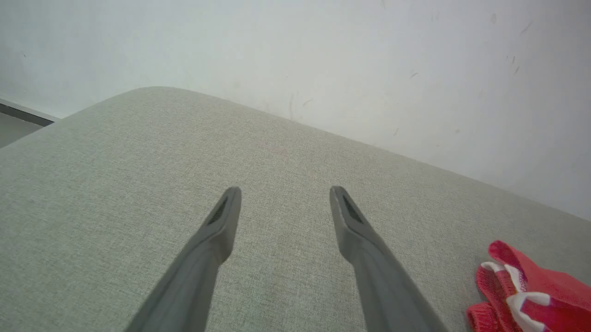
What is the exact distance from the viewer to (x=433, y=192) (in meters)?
0.305

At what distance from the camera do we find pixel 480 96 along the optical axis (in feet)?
1.546

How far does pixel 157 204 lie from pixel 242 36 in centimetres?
42.2

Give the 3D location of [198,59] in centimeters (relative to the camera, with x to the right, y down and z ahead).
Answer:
(-23.3, -24.2, 55.2)

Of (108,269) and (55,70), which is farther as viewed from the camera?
(55,70)

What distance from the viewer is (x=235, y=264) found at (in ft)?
0.594

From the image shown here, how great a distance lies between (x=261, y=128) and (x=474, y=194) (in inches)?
12.94

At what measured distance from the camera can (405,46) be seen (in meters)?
0.450

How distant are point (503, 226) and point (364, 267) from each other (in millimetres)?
324

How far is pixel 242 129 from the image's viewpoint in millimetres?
352

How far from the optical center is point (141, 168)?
0.249 m

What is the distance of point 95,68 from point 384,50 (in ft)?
2.503

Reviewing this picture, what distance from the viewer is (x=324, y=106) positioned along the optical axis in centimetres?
55.5

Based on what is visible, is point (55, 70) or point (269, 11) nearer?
point (269, 11)

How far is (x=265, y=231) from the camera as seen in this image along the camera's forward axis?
0.683 feet

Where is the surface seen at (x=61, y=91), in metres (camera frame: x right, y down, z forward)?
(-0.749, -0.217, 0.701)

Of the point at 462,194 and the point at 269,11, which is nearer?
the point at 462,194

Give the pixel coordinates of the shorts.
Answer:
[535,290]
